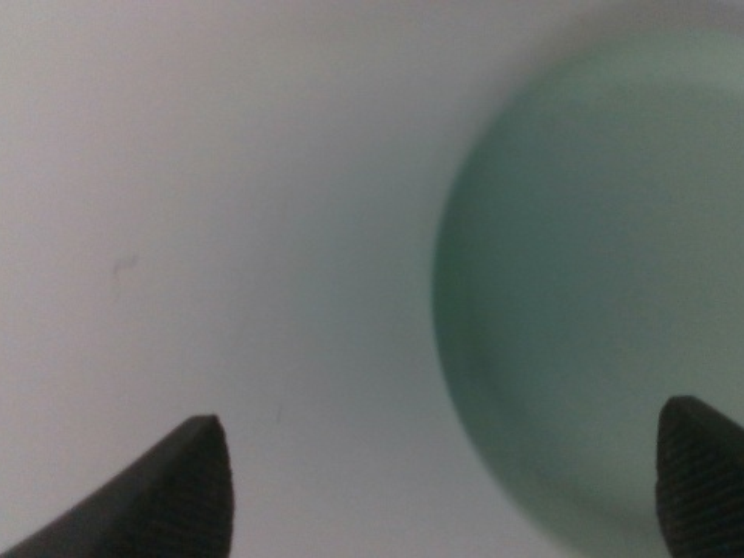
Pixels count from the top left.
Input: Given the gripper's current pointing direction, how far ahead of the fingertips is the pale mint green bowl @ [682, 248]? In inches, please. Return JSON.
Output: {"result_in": 5.6}
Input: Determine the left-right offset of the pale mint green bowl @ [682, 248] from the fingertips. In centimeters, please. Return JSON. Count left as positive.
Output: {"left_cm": -8.9}
